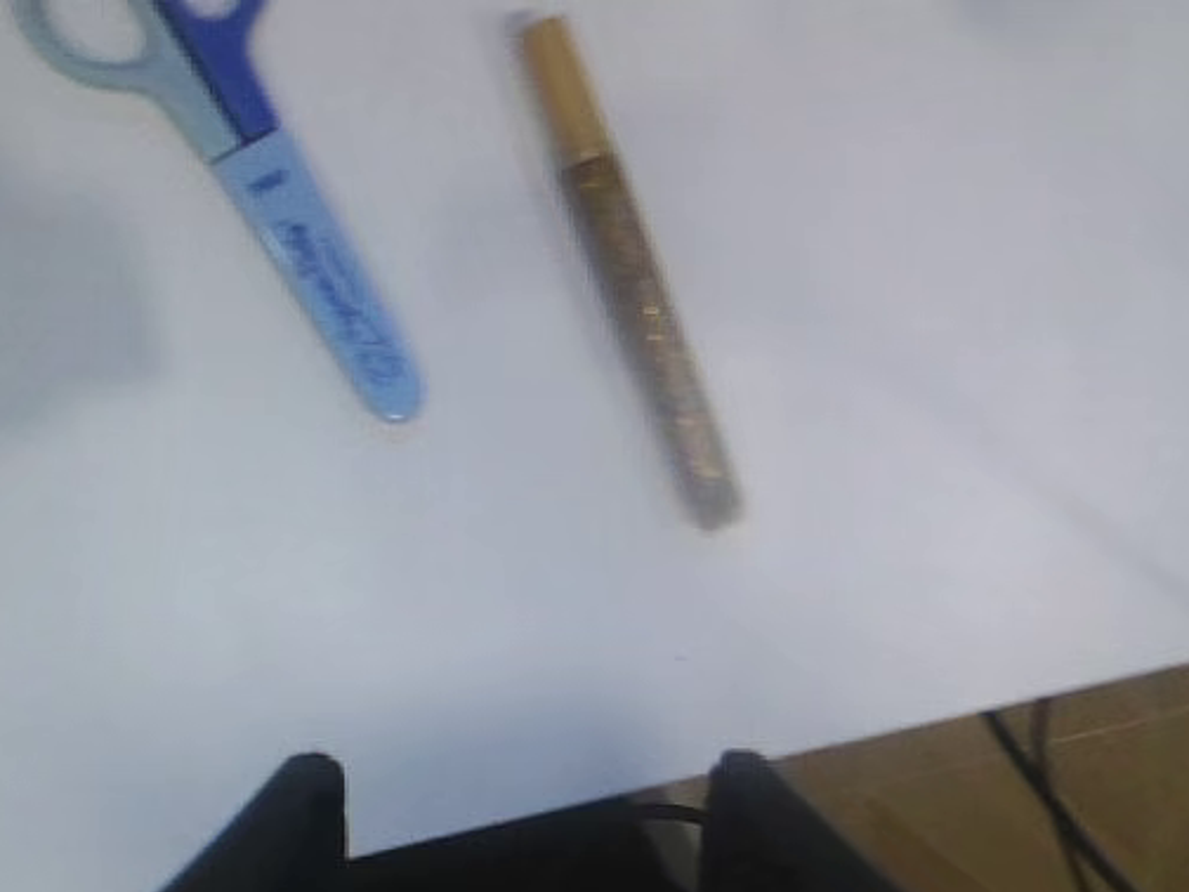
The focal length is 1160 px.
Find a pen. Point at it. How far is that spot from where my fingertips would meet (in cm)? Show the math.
Where the fingertips would meet: pixel (526, 833), depth ≈ 12.0 cm
Pen: pixel (595, 187), depth ≈ 27.3 cm
Forward = object depth − fingertip depth = 27.3 − 12.0 = 15.3 cm
Right of the fingertips ≈ 1.9 cm
Down from the fingertips ≈ -11.1 cm
Distance = √(forward² + right² + down²) = √(15.3² + 1.9² + (-11.1)²) = 19.0 cm
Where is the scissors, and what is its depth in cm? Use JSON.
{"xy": [192, 64], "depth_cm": 24.4}
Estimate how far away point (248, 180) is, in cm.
25.0
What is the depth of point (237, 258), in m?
0.258
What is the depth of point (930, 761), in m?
0.351
